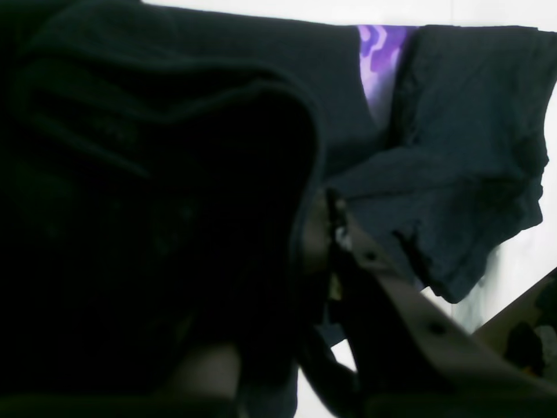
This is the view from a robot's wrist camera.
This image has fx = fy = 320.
1. Depth estimate for the spot at pixel x=418, y=33, please. I need it in mm.
It's roughly 204 mm from the lens.
2. Tell me the distance from the camera to the spot at pixel x=384, y=53. I need it in mm.
Somewhere near 194 mm.
3. Determine the distance from the spot at pixel x=418, y=33 to the spot at pixel x=384, y=53. I need it in mm.
They're about 34 mm apart.
4. does the spot at pixel x=494, y=208 sit closer to the lens than the spot at pixel x=347, y=180 does
No
5. What distance is the spot at pixel x=426, y=225 from the camera at? I need it in mm.
207 mm.
6. From where this photo was taken, how far away is the spot at pixel x=389, y=200? I need it in mm.
Depth: 187 mm.
